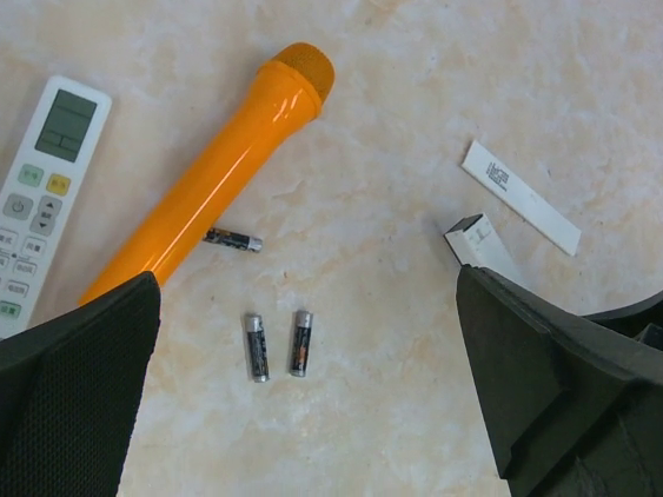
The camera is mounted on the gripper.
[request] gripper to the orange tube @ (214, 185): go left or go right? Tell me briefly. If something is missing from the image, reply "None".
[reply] From what I can see, left.
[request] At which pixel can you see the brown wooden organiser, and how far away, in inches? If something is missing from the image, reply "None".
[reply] None
